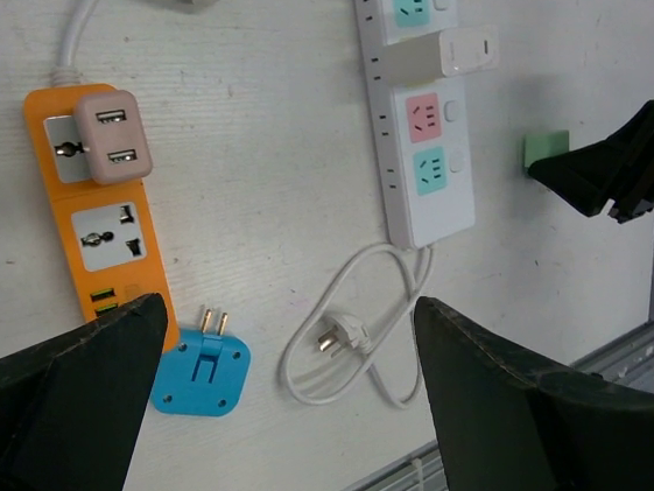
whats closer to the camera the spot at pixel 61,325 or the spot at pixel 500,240 The spot at pixel 61,325
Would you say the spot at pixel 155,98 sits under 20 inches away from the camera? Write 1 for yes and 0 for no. 1
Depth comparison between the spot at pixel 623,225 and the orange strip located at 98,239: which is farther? The spot at pixel 623,225
